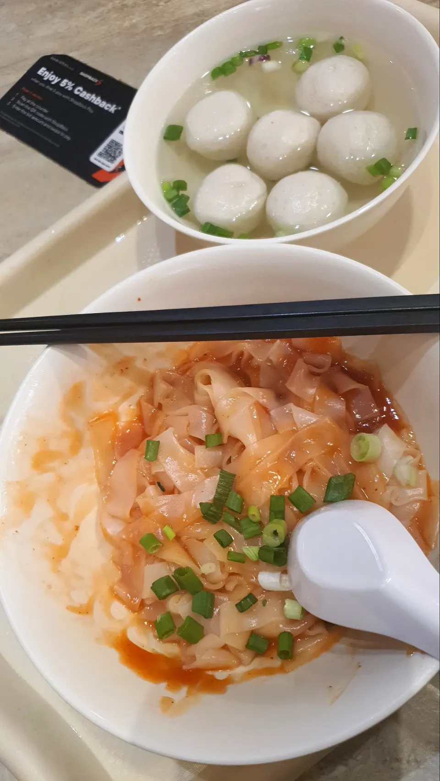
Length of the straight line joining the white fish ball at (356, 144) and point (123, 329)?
144 mm

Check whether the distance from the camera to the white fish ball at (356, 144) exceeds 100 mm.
yes

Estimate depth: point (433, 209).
289 mm

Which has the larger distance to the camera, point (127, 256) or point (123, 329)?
point (127, 256)

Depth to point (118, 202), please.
293 mm

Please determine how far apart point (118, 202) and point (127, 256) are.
26 mm

